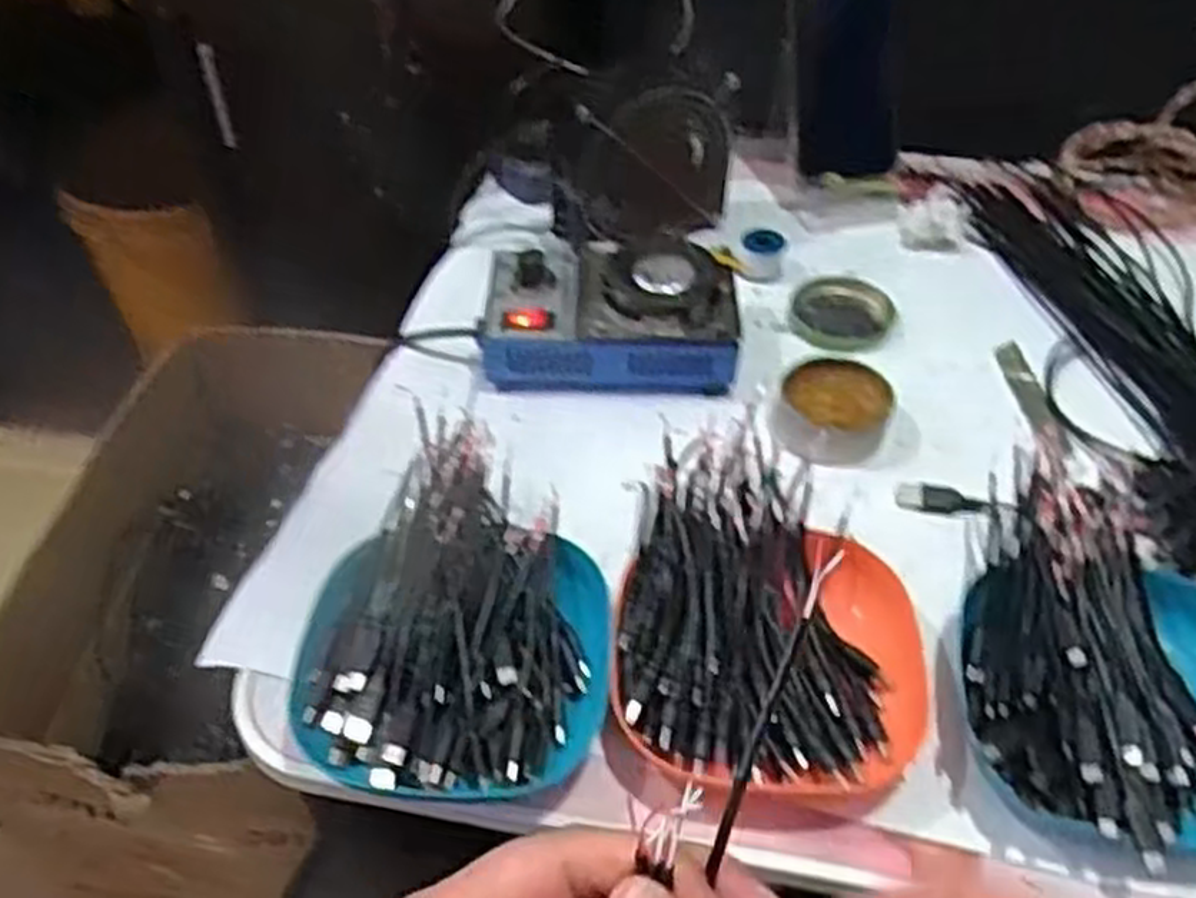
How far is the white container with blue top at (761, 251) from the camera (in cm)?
71.3
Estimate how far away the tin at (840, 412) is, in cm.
60.0
